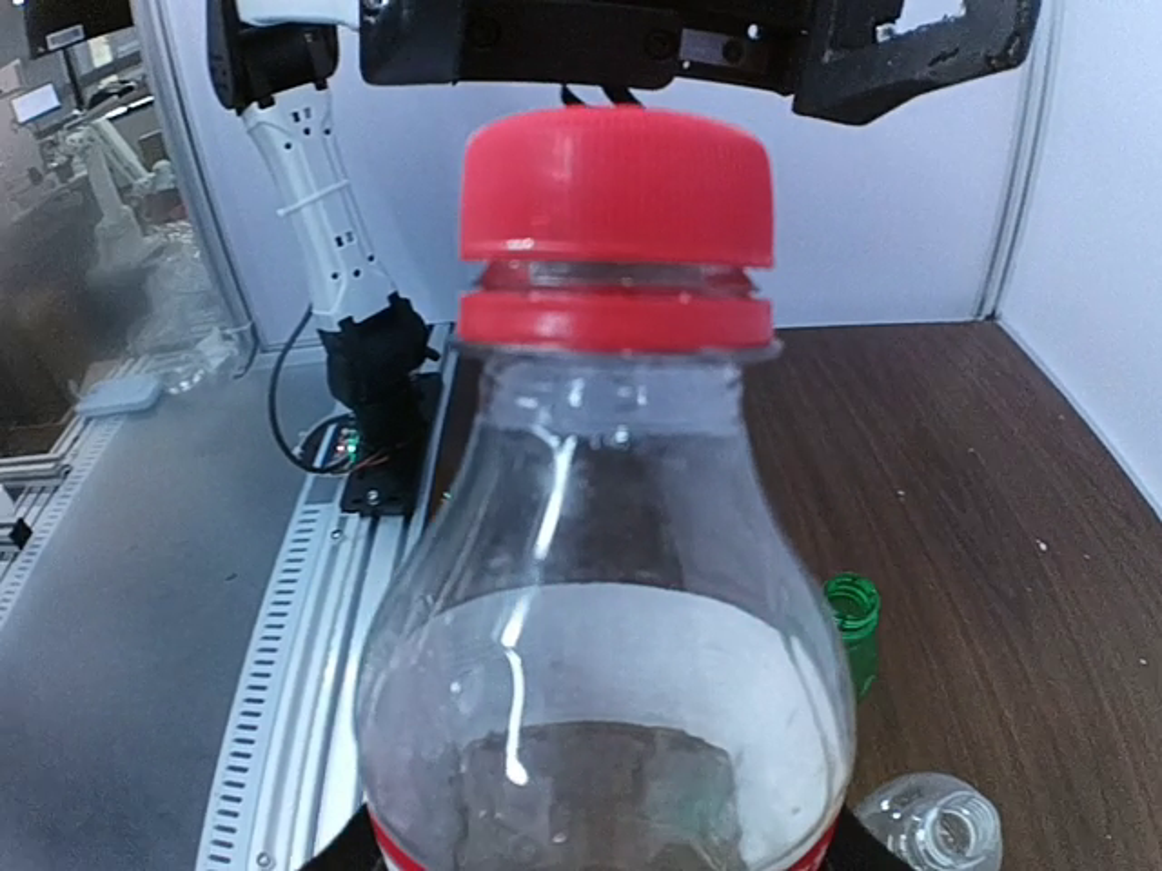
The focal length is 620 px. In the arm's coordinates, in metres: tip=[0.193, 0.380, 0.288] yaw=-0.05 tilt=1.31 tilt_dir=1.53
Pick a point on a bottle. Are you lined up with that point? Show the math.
Bottle: at (607, 685)
Going straight down, the gripper lands at: (599, 761)
Error right in the image ≈ 0.002 m
Error up in the image ≈ -0.010 m, ignoring height (the point only appears above the landing spot because of the viewpoint)
Image right, in the arm's axes = (cos(yaw), sin(yaw)) = (cos(-0.05), sin(-0.05)) = (0.999, -0.050)
Image up, in the arm's axes = (-sin(yaw), cos(yaw)) = (0.050, 0.999)
Move = error right · image right + error up · image up = 0.002 · (0.999, -0.050) + (-0.010) · (0.050, 0.999) = (0.001, -0.010) m
Target = tip + move = (0.193, 0.380) + (0.001, -0.010) = (0.194, 0.370) m
Distance to move = √(0.001² + (-0.010)²) = 0.010 m
Lined up (within 0.02 m)? 0.010 < 0.02, so yes
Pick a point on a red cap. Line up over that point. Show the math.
Red cap: at (623, 182)
Going straight down, the gripper lands at: (599, 761)
Error right in the image ≈ 0.006 m
Error up in the image ≈ 0.016 m
Image right, in the arm's axes = (cos(yaw), sin(yaw)) = (cos(-0.05), sin(-0.05)) = (0.999, -0.050)
Image up, in the arm's axes = (-sin(yaw), cos(yaw)) = (0.050, 0.999)
Move = error right · image right + error up · image up = 0.006 · (0.999, -0.050) + 0.016 · (0.050, 0.999) = (0.007, 0.016) m
Target = tip + move = (0.193, 0.380) + (0.007, 0.016) = (0.200, 0.396) m
Distance to move = √(0.007² + 0.016²) = 0.017 m
Lined up to begin with (within 0.02 m)? 0.017 < 0.02, so yes
